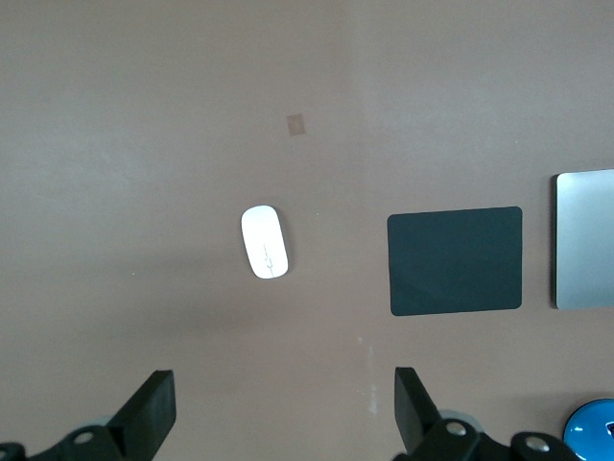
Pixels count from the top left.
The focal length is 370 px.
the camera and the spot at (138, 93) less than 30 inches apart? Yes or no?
Yes.
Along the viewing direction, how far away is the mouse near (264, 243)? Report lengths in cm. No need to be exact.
57 centimetres from the camera.
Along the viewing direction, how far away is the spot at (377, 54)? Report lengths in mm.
About 535 millimetres.
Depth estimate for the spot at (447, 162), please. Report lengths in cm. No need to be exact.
I'd estimate 55 centimetres.
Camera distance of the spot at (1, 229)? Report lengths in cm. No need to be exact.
Roughly 58 centimetres.
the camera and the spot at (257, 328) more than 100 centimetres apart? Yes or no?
No.
